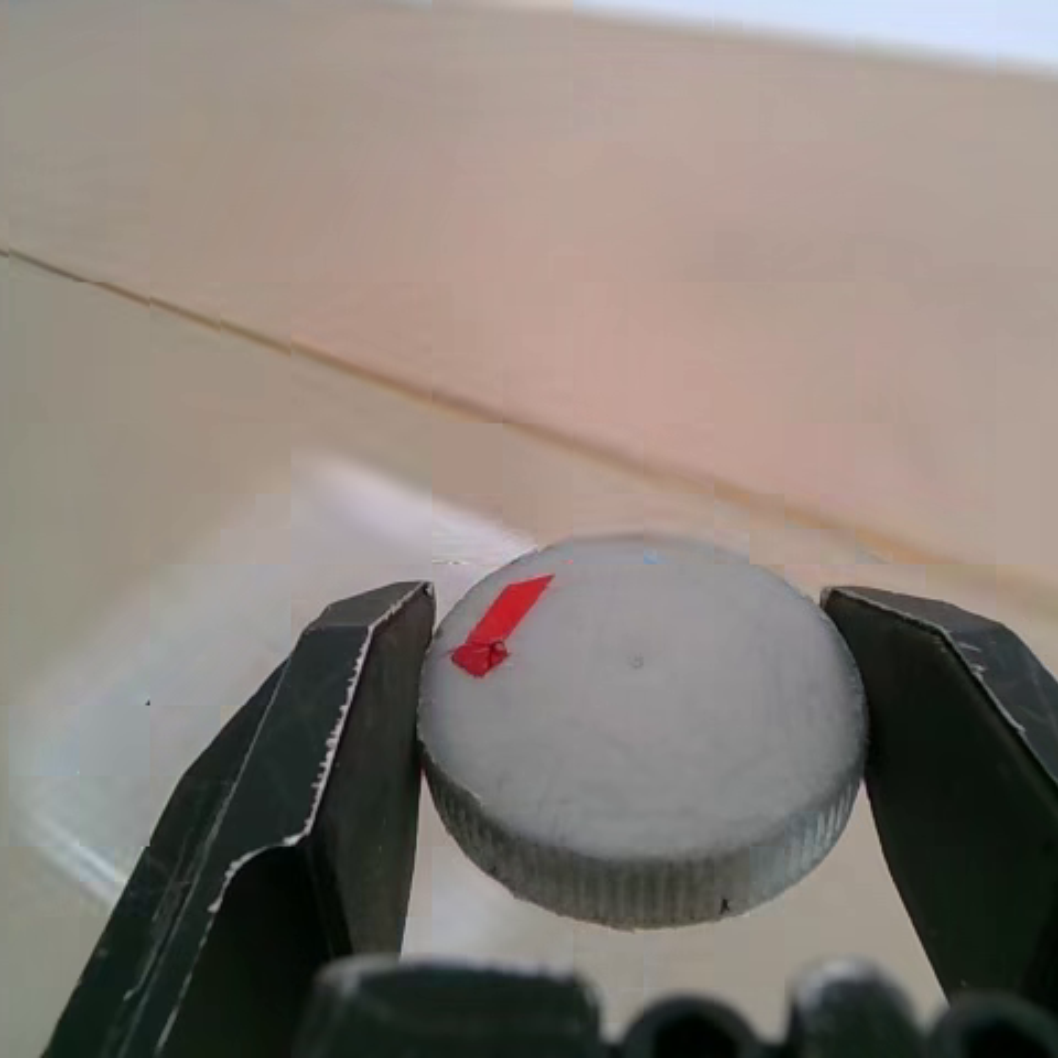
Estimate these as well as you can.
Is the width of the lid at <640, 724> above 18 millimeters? yes
